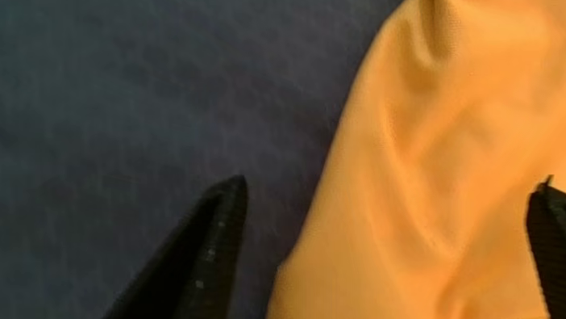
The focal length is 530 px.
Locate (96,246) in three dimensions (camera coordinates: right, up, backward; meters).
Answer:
(-0.045, -0.022, -0.133)

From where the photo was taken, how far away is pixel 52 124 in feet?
0.443

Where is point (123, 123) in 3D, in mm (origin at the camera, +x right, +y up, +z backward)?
(-39, 8, -139)

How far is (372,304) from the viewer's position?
0.464 feet

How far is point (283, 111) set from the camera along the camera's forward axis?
152 millimetres

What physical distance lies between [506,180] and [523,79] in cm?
3.3

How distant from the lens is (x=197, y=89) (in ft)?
0.479

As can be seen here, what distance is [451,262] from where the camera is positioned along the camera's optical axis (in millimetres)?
149

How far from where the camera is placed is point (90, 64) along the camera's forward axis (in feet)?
0.459

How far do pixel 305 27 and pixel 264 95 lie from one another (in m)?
0.025

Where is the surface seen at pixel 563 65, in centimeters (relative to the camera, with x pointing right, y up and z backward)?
(9.1, 3.1, -16.5)

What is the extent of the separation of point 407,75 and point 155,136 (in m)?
0.076

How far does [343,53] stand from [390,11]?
2.3 centimetres

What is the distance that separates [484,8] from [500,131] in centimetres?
4.0

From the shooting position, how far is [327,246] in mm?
142

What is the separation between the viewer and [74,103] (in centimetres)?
13.7

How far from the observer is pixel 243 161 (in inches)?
5.77
